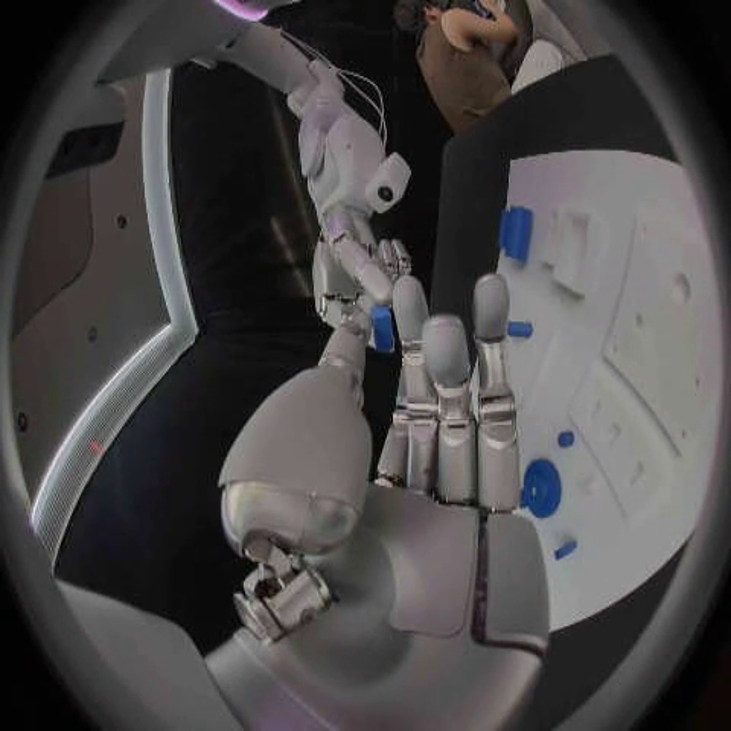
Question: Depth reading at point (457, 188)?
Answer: 41.3 centimetres

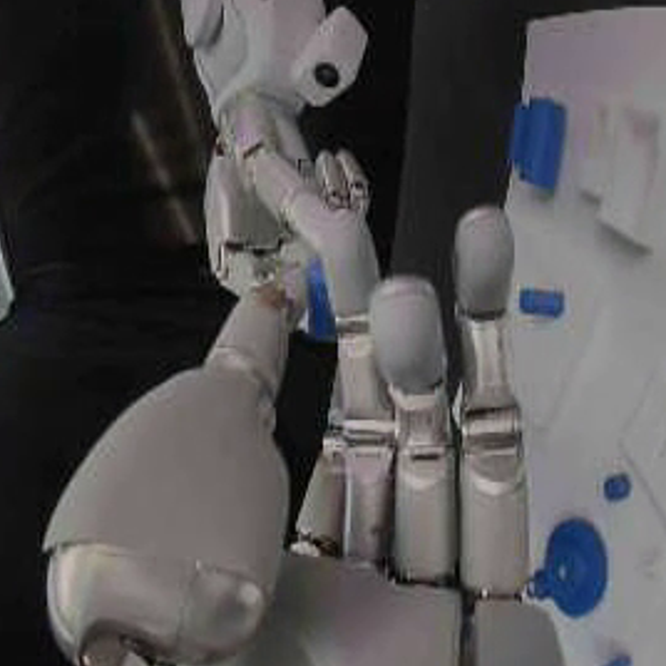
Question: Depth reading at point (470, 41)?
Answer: 36.6 centimetres

